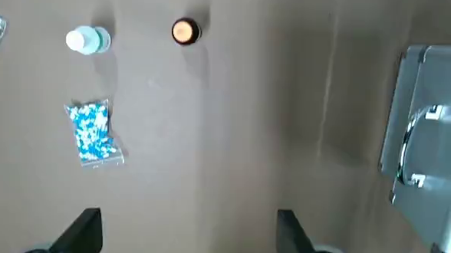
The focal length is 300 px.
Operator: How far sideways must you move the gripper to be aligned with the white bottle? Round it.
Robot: Left by 7 in.
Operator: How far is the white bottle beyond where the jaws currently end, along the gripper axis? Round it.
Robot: ~13 in.
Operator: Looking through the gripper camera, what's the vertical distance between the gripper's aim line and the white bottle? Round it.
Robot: Up by 5 in.
